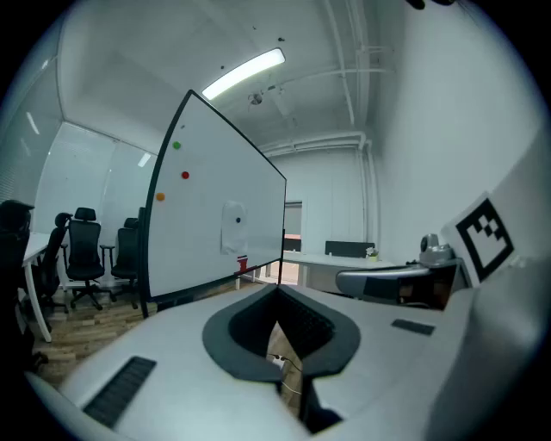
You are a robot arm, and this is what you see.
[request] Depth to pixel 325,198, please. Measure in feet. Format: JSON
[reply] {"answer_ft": 7.4}
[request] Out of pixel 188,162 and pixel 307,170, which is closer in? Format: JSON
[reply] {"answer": "pixel 188,162"}
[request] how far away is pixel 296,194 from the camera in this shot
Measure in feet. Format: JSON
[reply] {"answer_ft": 8.2}
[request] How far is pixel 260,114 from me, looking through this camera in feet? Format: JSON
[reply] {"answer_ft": 7.2}
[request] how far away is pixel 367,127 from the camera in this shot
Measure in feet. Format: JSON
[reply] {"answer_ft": 6.7}
